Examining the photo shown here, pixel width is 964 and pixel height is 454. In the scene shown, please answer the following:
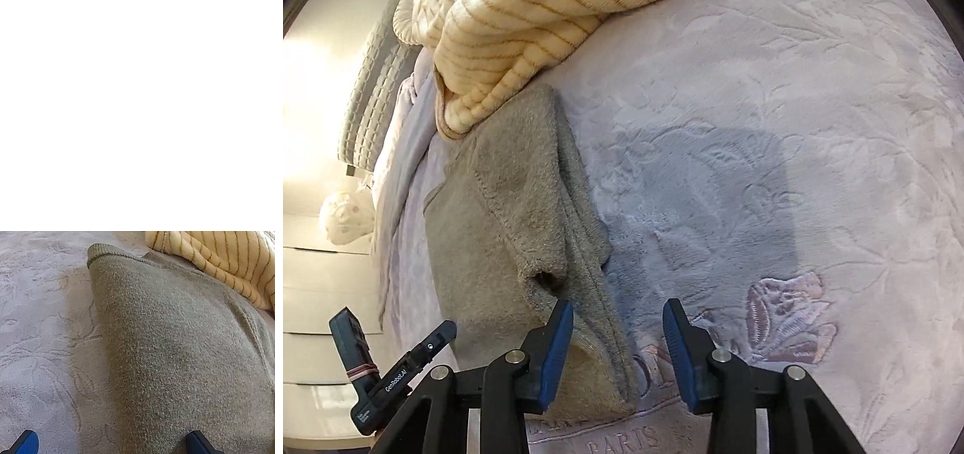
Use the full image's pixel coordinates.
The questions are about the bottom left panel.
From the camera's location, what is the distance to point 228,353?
14.5cm

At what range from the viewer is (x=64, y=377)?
131mm

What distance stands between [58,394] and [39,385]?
0.017 m

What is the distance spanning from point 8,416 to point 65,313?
0.345ft

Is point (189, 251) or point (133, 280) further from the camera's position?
point (189, 251)

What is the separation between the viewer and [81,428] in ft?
0.383

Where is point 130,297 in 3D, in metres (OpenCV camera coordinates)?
(-0.005, -0.036, 0.141)

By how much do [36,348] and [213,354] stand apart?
14.7 cm

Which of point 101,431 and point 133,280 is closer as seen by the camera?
point 101,431

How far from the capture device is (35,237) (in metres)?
0.214

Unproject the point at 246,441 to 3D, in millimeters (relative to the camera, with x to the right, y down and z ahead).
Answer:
(93, 73, 111)

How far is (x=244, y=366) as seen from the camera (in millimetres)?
147

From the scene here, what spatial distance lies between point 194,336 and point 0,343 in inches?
6.58

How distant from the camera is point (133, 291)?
0.144 m

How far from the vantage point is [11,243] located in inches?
7.80

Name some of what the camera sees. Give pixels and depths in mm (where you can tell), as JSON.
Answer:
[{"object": "grey knit", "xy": [183, 362], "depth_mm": 125}, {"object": "striped garment", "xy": [241, 240]}]

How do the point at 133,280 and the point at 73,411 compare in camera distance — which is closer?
the point at 73,411

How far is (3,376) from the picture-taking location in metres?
0.115
